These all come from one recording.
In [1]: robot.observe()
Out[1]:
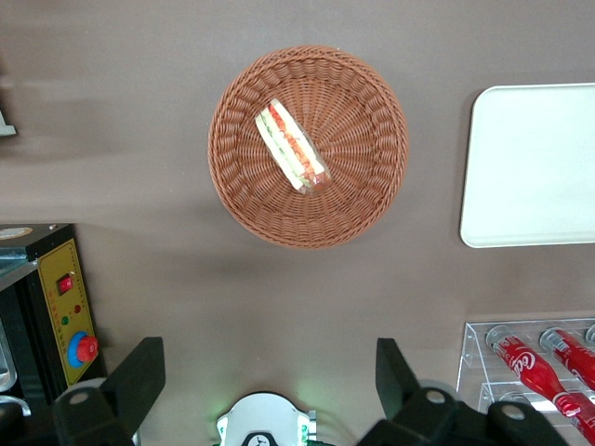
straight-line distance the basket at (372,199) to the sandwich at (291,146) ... 167 mm
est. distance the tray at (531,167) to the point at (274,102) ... 437 mm
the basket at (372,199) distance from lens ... 574 mm
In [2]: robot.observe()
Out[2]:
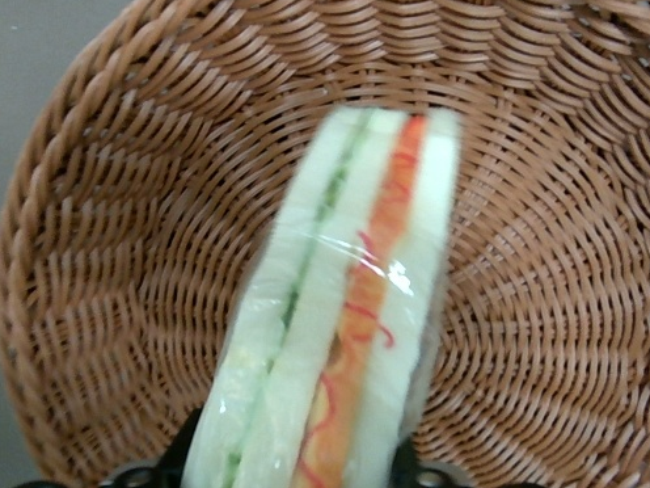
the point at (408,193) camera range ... 142 mm
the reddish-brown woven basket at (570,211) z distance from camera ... 196 mm
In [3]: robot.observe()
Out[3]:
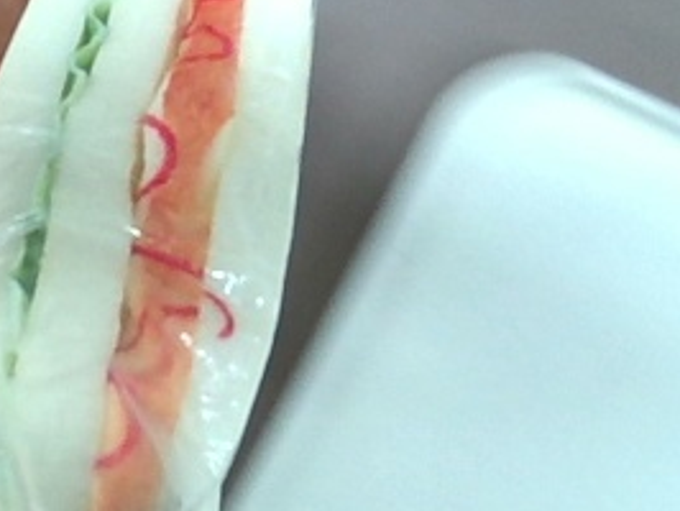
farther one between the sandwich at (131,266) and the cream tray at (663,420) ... The cream tray
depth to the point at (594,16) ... 315 mm
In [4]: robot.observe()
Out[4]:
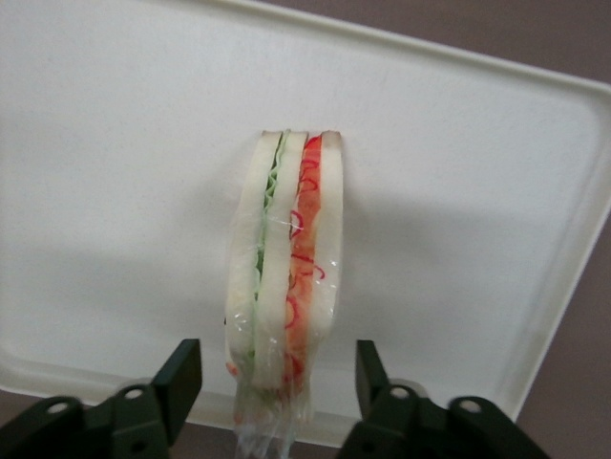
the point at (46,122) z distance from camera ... 215 mm
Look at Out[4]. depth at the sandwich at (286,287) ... 158 mm
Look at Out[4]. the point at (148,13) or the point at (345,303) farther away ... The point at (345,303)
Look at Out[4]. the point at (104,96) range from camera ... 211 mm
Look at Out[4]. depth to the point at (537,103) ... 213 mm
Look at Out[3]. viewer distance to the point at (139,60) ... 151 mm
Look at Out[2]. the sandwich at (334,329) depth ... 126 mm
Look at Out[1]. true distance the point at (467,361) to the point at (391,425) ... 732 mm
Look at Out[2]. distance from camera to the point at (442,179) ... 146 mm
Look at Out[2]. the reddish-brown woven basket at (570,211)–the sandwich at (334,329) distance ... 122 mm
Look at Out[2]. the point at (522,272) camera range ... 203 mm
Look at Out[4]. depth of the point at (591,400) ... 270 mm
